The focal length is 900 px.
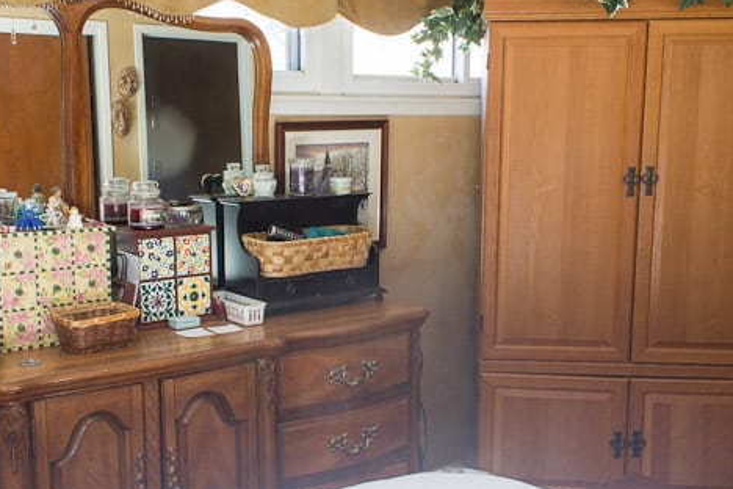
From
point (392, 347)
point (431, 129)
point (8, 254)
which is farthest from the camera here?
point (431, 129)

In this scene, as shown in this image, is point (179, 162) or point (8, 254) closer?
point (8, 254)

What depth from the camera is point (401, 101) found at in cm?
325

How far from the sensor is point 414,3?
10.3ft

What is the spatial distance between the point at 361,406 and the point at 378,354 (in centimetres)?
16

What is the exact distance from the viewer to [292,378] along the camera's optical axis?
8.01 ft

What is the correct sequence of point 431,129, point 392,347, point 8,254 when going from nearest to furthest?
point 8,254, point 392,347, point 431,129

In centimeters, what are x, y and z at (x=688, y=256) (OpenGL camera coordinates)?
(101, -4, -285)

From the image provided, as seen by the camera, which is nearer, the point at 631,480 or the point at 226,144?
the point at 631,480

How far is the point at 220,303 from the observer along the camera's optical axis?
258cm

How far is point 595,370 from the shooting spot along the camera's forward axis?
291 cm

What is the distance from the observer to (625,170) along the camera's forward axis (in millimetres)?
2817

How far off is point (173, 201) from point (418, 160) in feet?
3.42

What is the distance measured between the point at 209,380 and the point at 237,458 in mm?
238

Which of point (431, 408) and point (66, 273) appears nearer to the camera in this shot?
point (66, 273)

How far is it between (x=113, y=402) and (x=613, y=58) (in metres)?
1.77

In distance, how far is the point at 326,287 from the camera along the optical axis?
2703 millimetres

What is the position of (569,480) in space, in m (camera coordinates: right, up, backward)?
(0.66, -0.77, -2.95)

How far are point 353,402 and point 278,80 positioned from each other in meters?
1.07

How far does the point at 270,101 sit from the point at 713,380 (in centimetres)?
167

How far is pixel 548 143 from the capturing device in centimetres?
282

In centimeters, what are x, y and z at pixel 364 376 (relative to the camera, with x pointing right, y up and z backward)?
(-1, -38, -258)

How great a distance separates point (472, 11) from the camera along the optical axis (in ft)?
9.75
